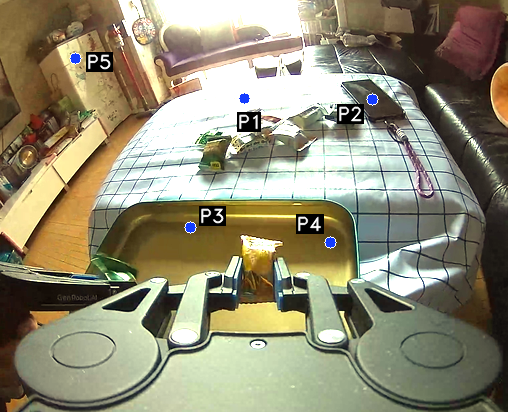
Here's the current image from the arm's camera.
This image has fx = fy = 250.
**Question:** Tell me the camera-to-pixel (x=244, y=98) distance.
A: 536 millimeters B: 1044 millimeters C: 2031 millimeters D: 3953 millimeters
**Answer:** A

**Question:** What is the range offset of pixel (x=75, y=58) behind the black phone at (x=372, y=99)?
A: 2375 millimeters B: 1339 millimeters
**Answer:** B

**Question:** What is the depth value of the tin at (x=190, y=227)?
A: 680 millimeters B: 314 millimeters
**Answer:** B

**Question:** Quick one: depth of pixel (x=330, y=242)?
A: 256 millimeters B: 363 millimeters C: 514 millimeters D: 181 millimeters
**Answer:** A

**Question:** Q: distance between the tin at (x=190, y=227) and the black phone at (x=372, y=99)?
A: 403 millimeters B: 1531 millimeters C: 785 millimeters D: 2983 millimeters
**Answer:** A

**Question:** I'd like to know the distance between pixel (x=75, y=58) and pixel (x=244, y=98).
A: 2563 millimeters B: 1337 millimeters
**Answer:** A

